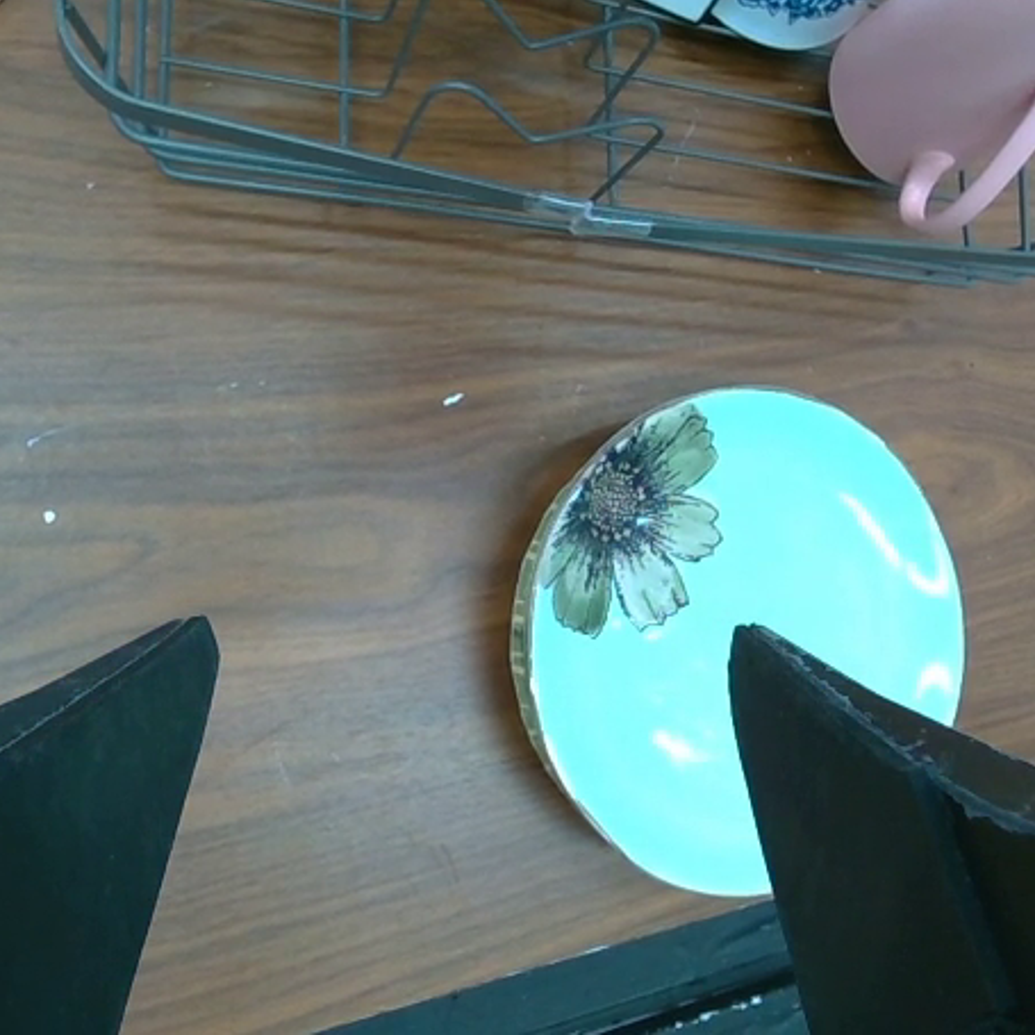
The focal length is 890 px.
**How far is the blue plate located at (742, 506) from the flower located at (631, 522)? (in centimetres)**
roughly 5.3 cm

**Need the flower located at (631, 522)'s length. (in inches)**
That's around 3.8 in.

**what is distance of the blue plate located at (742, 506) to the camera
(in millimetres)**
Roughly 368 mm.

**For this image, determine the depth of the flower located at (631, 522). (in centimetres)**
About 34.8 cm.

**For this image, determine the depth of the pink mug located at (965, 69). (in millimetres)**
That's 339 mm.

